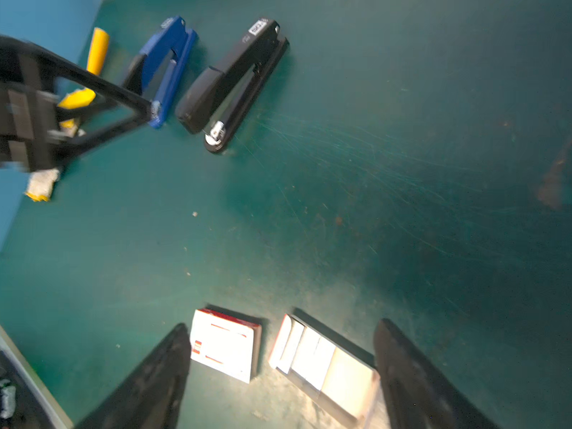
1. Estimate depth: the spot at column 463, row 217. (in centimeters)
I'd say 17.5 centimeters.
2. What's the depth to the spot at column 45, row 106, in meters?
Close to 0.131 meters.
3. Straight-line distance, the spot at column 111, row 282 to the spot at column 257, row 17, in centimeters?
Looks like 38.3 centimeters.
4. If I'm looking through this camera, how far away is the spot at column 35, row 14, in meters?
0.472 meters.
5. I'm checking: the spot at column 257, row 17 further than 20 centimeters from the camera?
Yes
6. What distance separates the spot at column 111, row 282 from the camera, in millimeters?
The camera is 316 millimeters from the spot at column 111, row 282.
